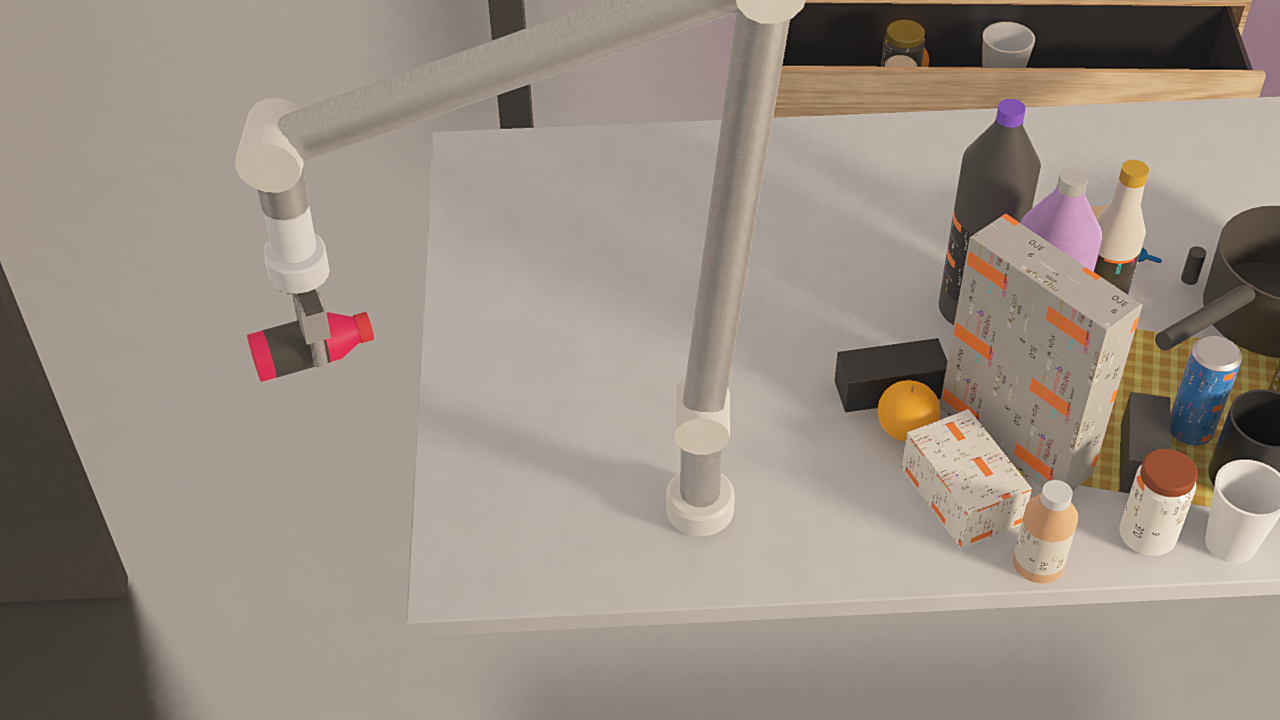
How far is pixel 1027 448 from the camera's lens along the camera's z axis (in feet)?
6.10

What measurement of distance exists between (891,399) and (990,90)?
0.99m

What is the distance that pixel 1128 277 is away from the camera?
6.502 feet

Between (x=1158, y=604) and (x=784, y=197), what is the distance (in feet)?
3.06

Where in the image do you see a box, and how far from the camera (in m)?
(886,370), 1.929 m

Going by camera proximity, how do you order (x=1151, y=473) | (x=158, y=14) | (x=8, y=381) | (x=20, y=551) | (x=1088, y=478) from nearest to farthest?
(x=1151, y=473) < (x=1088, y=478) < (x=8, y=381) < (x=20, y=551) < (x=158, y=14)

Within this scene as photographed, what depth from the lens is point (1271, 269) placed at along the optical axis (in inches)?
82.70

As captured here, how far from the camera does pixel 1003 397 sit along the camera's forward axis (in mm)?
1848

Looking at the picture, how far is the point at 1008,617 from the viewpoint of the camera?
8.465 ft

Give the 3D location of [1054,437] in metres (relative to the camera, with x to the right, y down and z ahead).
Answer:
(0.448, 0.084, 1.812)

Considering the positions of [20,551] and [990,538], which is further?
[20,551]

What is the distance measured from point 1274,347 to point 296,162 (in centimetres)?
119.0

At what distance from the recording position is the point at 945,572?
1799 millimetres

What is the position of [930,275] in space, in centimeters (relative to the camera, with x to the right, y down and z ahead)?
(36.6, -10.6, 210.9)

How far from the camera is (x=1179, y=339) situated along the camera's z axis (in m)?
1.87

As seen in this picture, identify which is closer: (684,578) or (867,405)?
(684,578)

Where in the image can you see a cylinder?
[1193,265]

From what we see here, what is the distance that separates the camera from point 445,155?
228.0cm

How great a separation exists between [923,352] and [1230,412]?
0.34 meters
